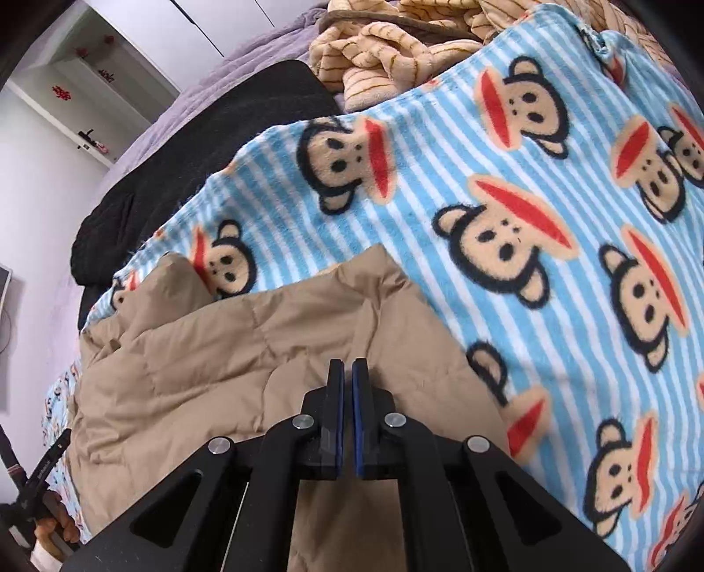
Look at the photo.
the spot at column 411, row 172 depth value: 17.8 cm
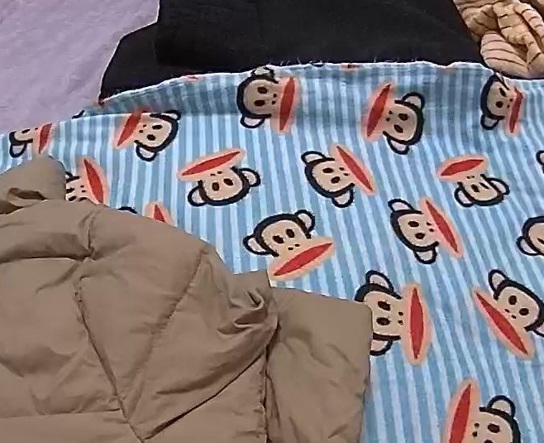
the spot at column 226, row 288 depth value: 32.4 cm
